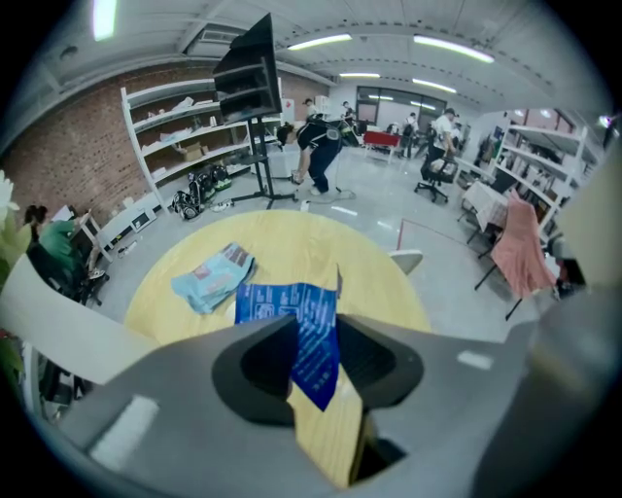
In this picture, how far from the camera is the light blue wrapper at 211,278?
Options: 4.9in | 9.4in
9.4in

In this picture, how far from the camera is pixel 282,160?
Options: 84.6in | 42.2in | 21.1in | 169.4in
84.6in

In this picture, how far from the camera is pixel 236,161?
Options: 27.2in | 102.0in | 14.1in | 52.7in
52.7in

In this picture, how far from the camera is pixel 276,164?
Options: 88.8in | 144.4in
88.8in

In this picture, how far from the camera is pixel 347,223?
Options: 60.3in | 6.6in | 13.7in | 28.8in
60.3in

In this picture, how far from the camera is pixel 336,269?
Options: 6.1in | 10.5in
10.5in

